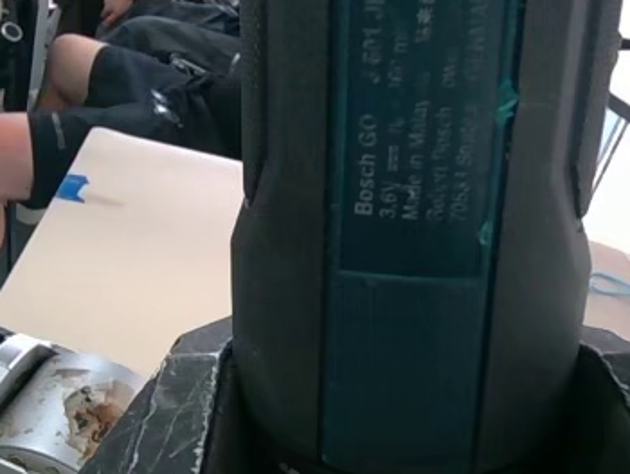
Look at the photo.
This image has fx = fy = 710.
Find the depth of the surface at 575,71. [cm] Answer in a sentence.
In this image, the depth of the surface at 575,71 is roughly 6.1 cm.

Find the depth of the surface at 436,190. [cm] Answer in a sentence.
In this image, the depth of the surface at 436,190 is roughly 6.1 cm.

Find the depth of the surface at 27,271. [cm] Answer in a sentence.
In this image, the depth of the surface at 27,271 is roughly 41.9 cm.

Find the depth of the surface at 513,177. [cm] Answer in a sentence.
In this image, the depth of the surface at 513,177 is roughly 6.1 cm.

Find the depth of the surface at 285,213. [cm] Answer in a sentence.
In this image, the depth of the surface at 285,213 is roughly 6.5 cm.

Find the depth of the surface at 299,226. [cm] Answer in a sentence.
In this image, the depth of the surface at 299,226 is roughly 6.5 cm.

